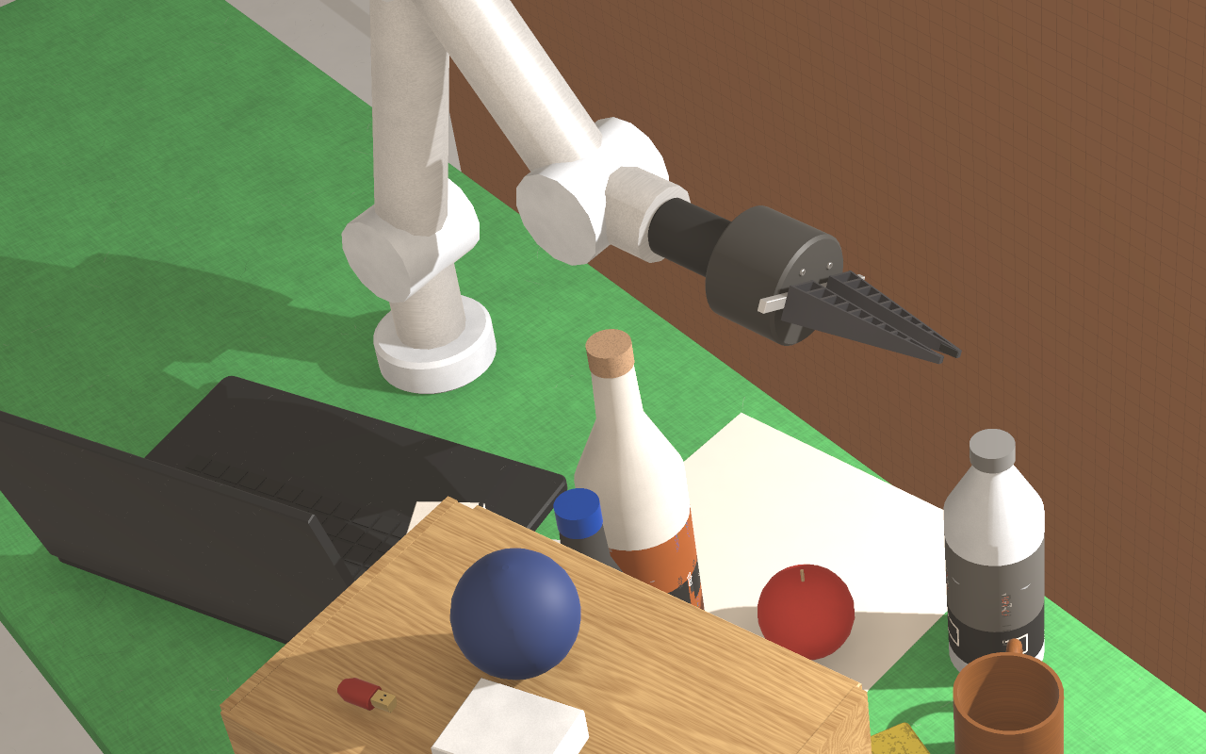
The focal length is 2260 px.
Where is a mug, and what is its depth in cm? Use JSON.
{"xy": [1008, 705], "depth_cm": 153.6}
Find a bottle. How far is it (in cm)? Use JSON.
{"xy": [994, 555], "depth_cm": 151.7}
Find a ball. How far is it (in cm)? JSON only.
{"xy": [515, 614], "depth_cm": 121.6}
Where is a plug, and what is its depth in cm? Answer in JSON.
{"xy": [366, 695], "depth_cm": 125.5}
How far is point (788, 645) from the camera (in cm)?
160.7
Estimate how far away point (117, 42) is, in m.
2.450
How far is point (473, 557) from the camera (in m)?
1.344
